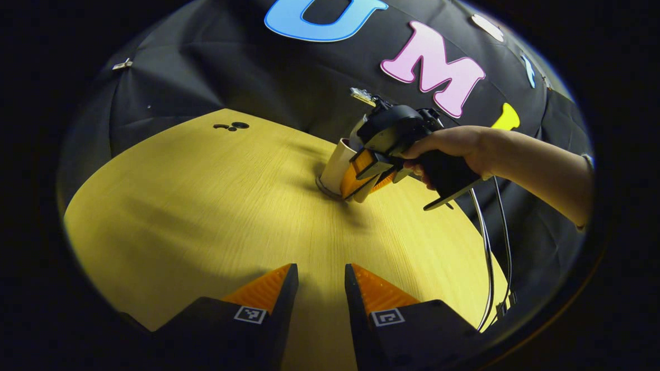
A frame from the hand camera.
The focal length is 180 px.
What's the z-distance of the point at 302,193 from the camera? It's 12.7 in away.
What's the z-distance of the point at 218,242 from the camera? It's 6.7 in away.
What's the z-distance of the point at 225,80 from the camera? It's 15.9 in away.
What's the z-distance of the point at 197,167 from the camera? It's 9.8 in away.
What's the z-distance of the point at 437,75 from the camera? It's 15.0 in away.
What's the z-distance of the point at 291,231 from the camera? It's 9.4 in away.
